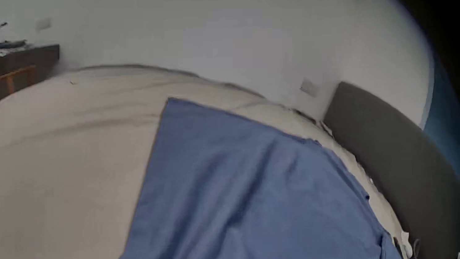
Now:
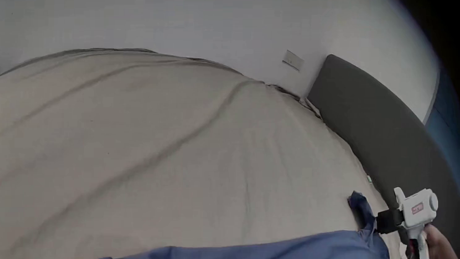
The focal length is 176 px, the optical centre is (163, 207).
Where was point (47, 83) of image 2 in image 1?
[129, 79]
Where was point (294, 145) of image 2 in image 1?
[290, 131]
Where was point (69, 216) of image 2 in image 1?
[166, 115]
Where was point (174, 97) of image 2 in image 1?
[212, 97]
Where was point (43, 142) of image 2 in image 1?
[144, 97]
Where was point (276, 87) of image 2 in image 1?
[295, 110]
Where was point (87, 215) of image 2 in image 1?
[175, 116]
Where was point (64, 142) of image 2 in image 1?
[157, 100]
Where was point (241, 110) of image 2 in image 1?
[255, 110]
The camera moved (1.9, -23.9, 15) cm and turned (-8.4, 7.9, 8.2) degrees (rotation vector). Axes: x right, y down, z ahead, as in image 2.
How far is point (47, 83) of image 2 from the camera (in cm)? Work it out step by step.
In image 1: (129, 79)
Lens distortion: too large to triangulate
Depth ≈ 32.6 cm
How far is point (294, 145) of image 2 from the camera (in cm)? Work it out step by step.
In image 1: (290, 131)
Lens distortion: too large to triangulate
Depth ≈ 31.8 cm
